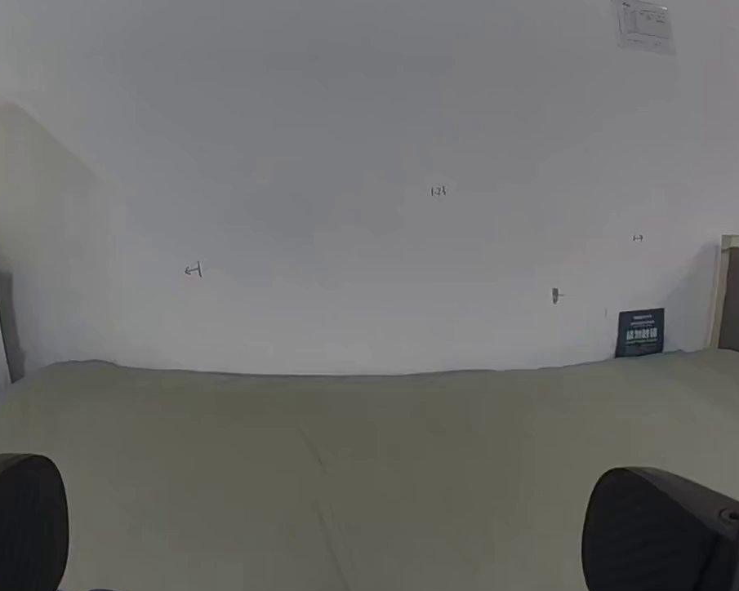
**How far off is the spot at (x=345, y=34) from whoever took this picture? No need to be exact.**
Somewhere near 104 centimetres.

**I need to know: is the spot at (x=269, y=437) nearer the camera than the spot at (x=334, y=309) is? (yes/no)**
Yes

**Not the pixel distance, the real one: how far is the spot at (x=334, y=309) from the spot at (x=622, y=164)? No need to be exact.**
Best guess: 90 centimetres.

**The spot at (x=118, y=141) — depth? No need to be exact.**
It's about 106 centimetres away.

**How far does the spot at (x=86, y=543) lie from the point of view of this shot? No need to be exact.**
Roughly 50 centimetres.

**what depth is the spot at (x=622, y=164) at
No need to be exact.**
It's about 115 centimetres away.

**Give me the direct distance from the spot at (x=345, y=34) to the spot at (x=269, y=437). No need to be exact.**
Close to 95 centimetres.

